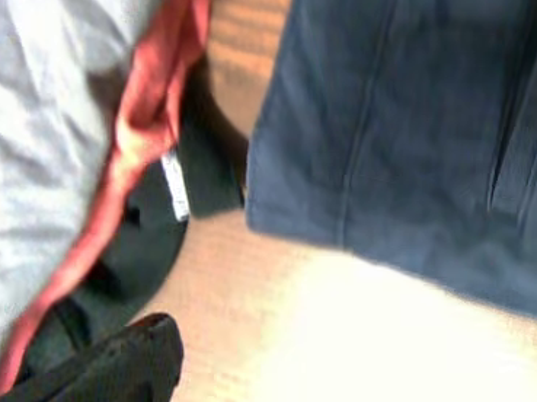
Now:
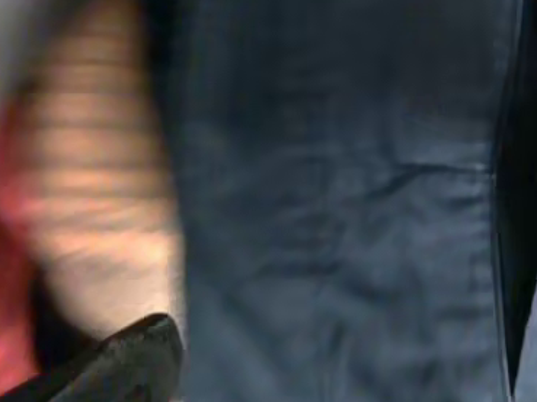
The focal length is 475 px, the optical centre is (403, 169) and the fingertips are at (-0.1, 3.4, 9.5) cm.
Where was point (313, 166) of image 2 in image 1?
[386, 2]
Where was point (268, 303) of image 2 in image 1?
[329, 89]
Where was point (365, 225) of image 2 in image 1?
[410, 48]
